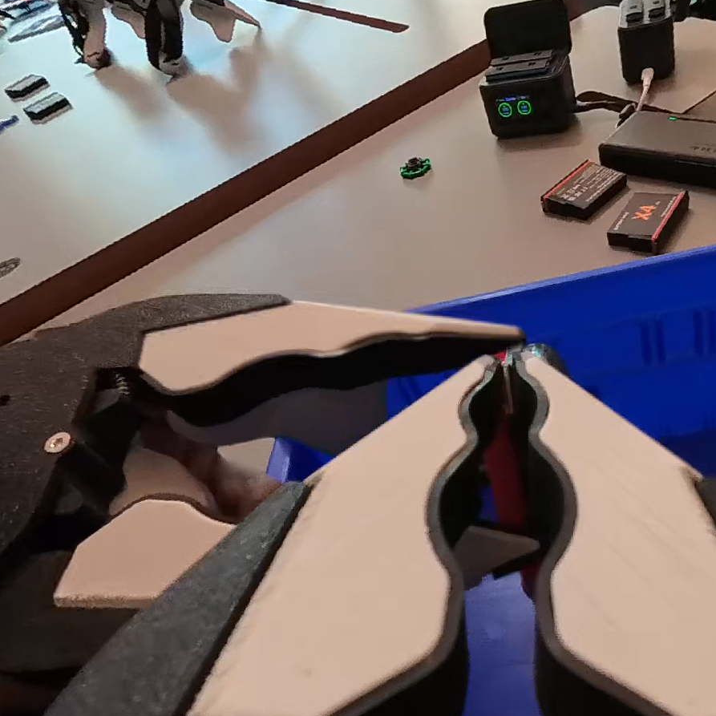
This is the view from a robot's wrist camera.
**Question:** Which is farther out, the grey table at (288, 252) or point (670, 633)? Answer in a sentence.
**Answer:** Measured from the camera, the farther of the grey table at (288, 252) and point (670, 633) is the grey table at (288, 252).

**Question:** Is the black charging case at (529, 86) in front of the black power bank at (695, 150), as seen from the camera?
**Answer:** No.

**Question:** How far is point (332, 582) from me, looking through this camera in m? Answer in a sentence.
**Answer:** The depth at point (332, 582) is 0.080m.

**Question:** Is point (44, 631) further away from the camera than point (54, 420)?
**Answer:** No.

**Question:** What's the range from the camera to point (69, 75) in m? Answer in a sentence.
**Answer:** Point (69, 75) is at a depth of 1.300m.

**Question:** What's the straight distance from the black power bank at (695, 150) over to the grey table at (288, 252) in m? Answer in a sentence.
**Answer:** The distance of the black power bank at (695, 150) from the grey table at (288, 252) is about 0.341m.

**Question:** Is point (41, 709) at a shallower depth than point (472, 355)?
**Answer:** No.

